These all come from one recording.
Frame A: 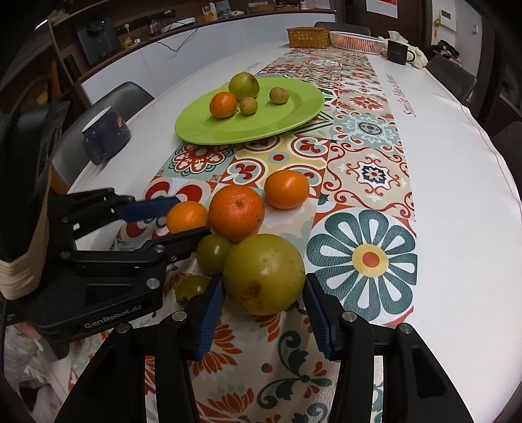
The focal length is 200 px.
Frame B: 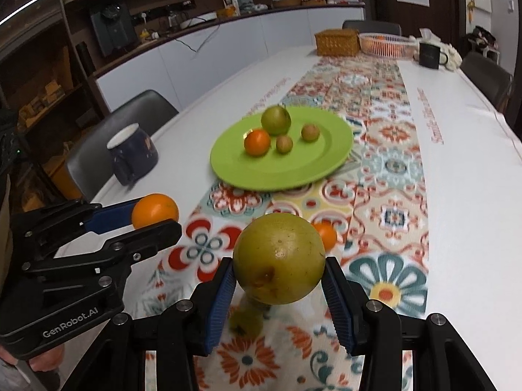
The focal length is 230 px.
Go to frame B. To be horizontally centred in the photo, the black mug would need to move right.
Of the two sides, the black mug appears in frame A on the left.
